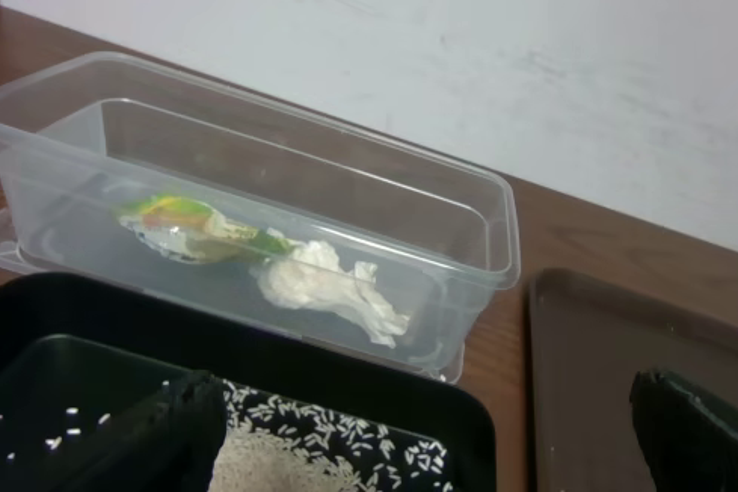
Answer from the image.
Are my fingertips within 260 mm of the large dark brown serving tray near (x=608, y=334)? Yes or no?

No.

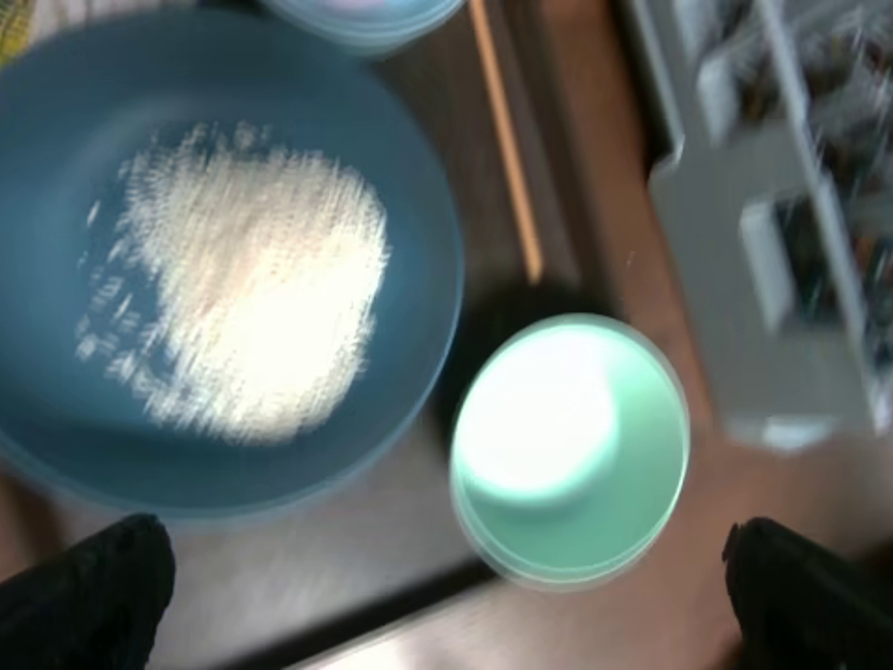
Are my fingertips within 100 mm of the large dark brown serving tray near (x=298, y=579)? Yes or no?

No.

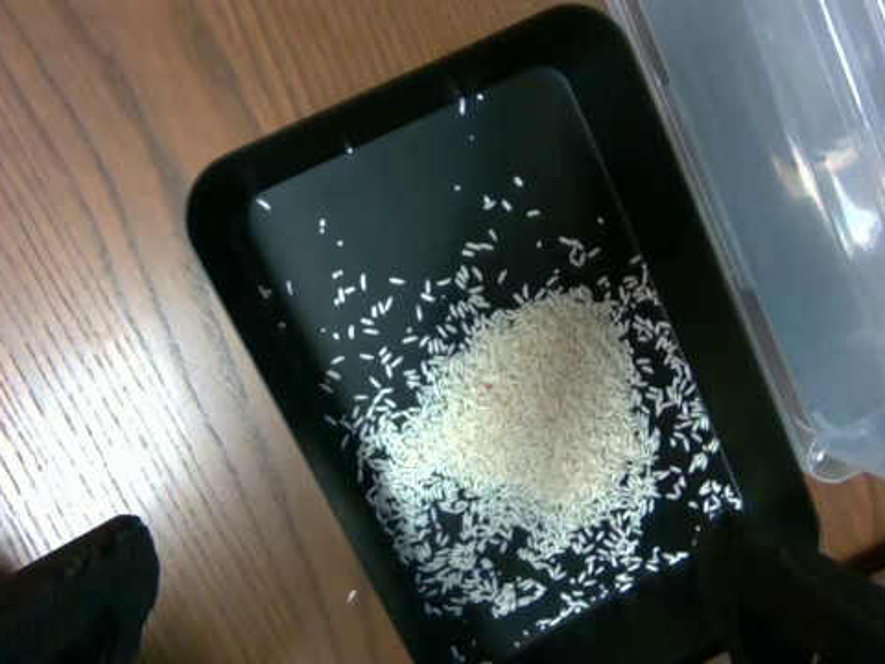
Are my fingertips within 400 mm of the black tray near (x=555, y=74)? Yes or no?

Yes.

